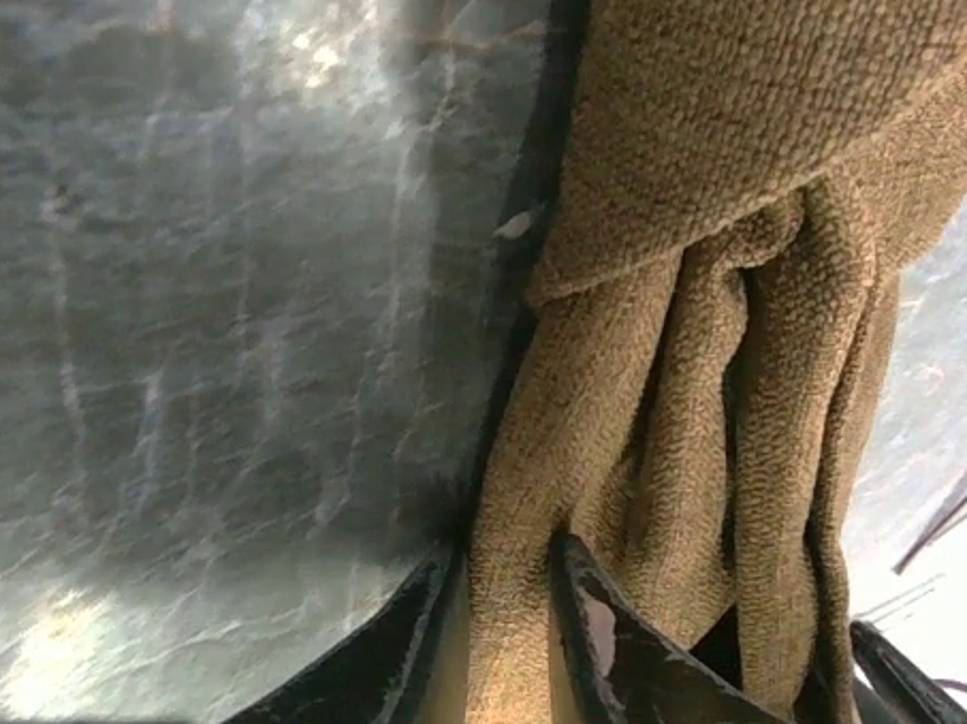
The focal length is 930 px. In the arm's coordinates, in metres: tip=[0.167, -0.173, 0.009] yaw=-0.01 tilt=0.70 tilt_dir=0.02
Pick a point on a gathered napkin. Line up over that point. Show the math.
Gathered napkin: pixel (822, 54)
Spot straight below the gripper: (482, 527)
Error right in the picture: about 0.020 m
Error up in the picture: about 0.084 m
Picture right, in the arm's axes = (cos(yaw), sin(yaw)) = (cos(-0.01), sin(-0.01)) = (1.000, -0.010)
Picture up, in the arm's axes = (-sin(yaw), cos(yaw)) = (0.010, 1.000)
Move = error right * picture right + error up * picture up = 0.020 * (1.000, -0.010) + 0.084 * (0.010, 1.000) = (0.021, 0.084) m
Goal = tip + move = (0.167, -0.173) + (0.021, 0.084) = (0.188, -0.089) m
Distance to move = sqrt(0.021^2 + 0.084^2) = 0.087 m
Lined up before the move (within 0.02 m)? 0.087 >= 0.02, so no
